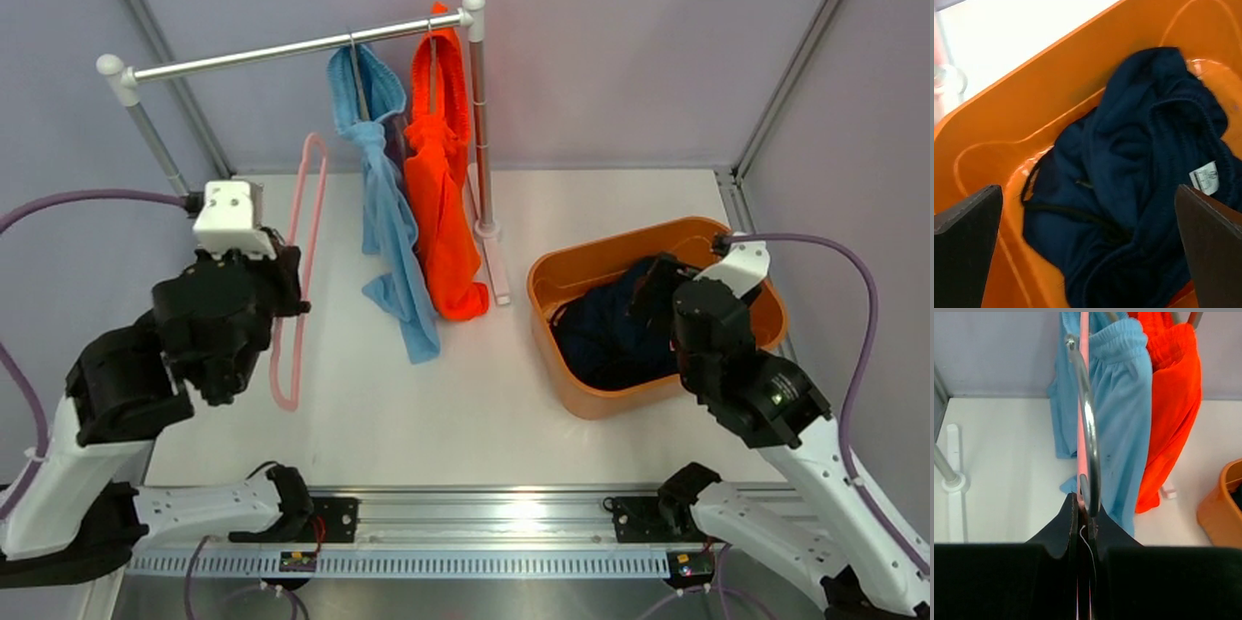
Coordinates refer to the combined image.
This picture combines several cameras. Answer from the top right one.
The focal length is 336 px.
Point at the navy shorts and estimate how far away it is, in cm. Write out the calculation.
Position in the image: (1148, 198)
Endpoints: (1059, 270), (1221, 106)
Size in the image = sqrt((1221 - 1059)^2 + (270 - 106)^2) = 231 px
Real size: about 26.0 cm
Distance = focal length * real size / size in the image = 336 * 26.0 / 231 = 37.8 cm
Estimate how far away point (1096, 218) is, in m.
0.36
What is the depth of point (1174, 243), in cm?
33.2
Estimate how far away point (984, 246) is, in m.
0.13
